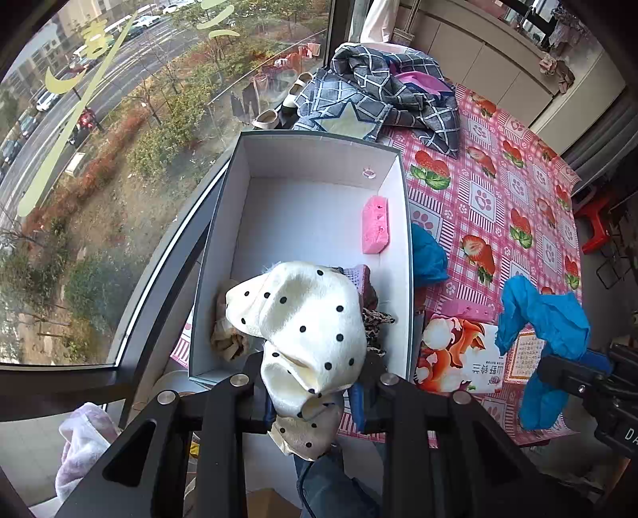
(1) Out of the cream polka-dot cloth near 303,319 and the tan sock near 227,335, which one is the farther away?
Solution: tan sock
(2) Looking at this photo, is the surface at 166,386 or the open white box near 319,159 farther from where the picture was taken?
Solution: surface at 166,386
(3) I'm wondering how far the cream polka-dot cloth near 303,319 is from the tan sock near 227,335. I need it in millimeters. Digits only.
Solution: 175
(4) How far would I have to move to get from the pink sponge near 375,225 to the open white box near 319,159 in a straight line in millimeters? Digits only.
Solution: 118
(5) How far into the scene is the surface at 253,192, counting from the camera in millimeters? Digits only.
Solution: 343
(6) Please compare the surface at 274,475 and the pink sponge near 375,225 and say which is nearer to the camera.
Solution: pink sponge near 375,225
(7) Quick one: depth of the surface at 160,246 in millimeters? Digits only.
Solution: 693
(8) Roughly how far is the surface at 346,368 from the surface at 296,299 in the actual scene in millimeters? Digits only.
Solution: 28
